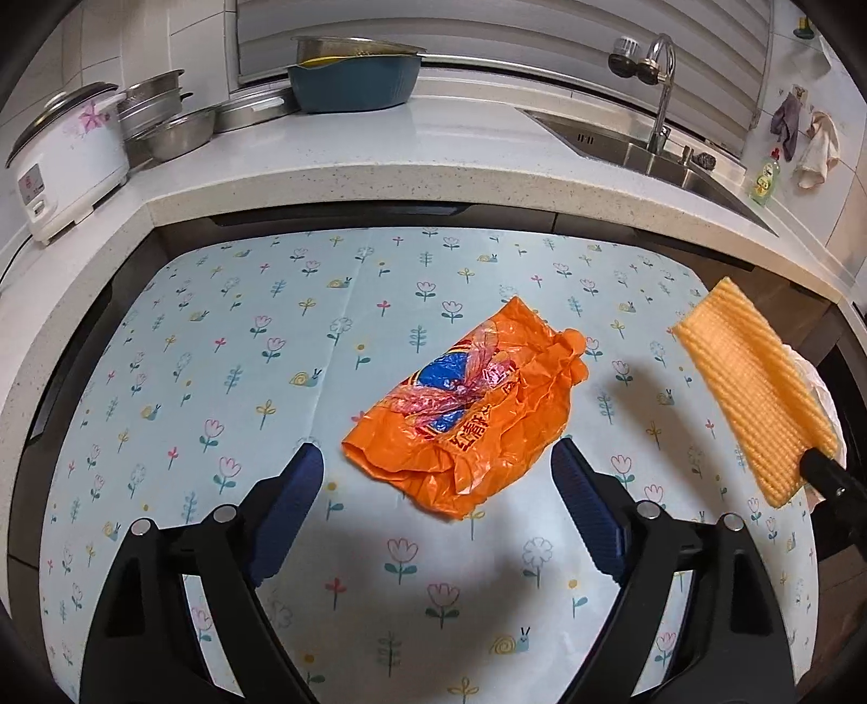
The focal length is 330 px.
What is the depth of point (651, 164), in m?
0.647
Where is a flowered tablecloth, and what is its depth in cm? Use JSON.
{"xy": [217, 379], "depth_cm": 20.3}
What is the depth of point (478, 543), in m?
0.147
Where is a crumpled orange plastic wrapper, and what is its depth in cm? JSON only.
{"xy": [472, 412], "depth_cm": 16.6}
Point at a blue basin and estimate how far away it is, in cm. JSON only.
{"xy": [353, 82], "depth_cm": 42.9}
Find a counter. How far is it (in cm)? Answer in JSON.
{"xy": [380, 163], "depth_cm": 28.3}
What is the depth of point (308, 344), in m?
0.227
